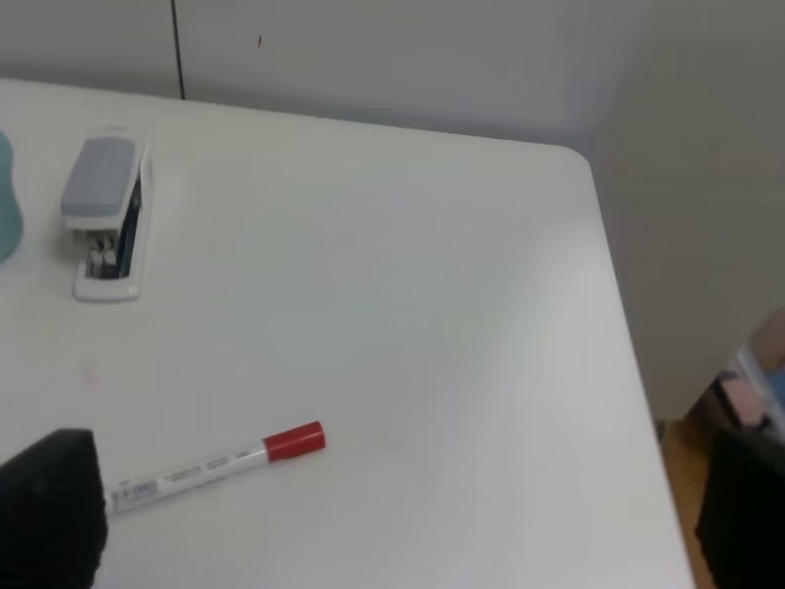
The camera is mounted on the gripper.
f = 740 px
**Question:** Left or right of the claw is the stapler?
**Answer:** left

**Question:** How far forward must the end effector still travel before its fingertips come level with the stapler?
**Answer:** 397mm

